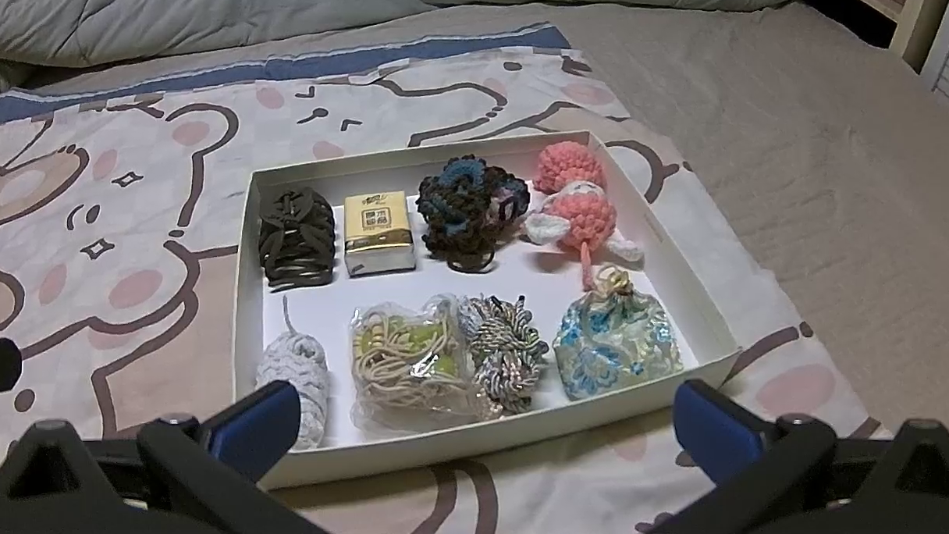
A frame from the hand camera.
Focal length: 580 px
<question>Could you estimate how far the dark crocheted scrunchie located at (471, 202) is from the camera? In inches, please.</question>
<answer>17.8 inches.</answer>
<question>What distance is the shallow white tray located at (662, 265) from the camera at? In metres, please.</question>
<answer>0.450 metres.</answer>
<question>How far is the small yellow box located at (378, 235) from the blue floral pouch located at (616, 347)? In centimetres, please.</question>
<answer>20.3 centimetres.</answer>
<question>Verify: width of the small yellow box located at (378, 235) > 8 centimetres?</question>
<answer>No.</answer>
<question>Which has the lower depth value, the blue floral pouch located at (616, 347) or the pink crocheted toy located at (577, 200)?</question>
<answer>The blue floral pouch.</answer>
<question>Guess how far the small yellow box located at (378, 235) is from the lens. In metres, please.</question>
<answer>0.454 metres.</answer>
